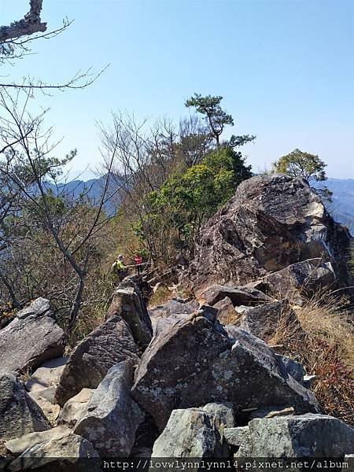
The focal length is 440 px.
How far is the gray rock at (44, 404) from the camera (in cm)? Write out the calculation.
Edges: (29, 390), (55, 423)
True span ≈ 35.5 cm
Span in pixels = √((55 - 29)² + (423 - 390)²) = 42 px
Distance = focal length × true span / span in pixels = 440 × 35.5 / 42 = 371.9 cm
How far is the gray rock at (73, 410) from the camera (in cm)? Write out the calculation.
Edges: (86, 388), (62, 425)
True span ≈ 32.3 cm
Span in pixels = √((86 - 62)² + (425 - 388)²) = 44 px
Distance = focal length × true span / span in pixels = 440 × 32.3 / 44 = 323.0 cm
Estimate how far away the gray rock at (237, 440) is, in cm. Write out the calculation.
Edges: (238, 426), (238, 457)
True span ≈ 17.8 cm
Span in pixels = 457 - 426 = 31 px
Distance = focal length × true span / span in pixels = 440 × 17.8 / 31 = 252.6 cm
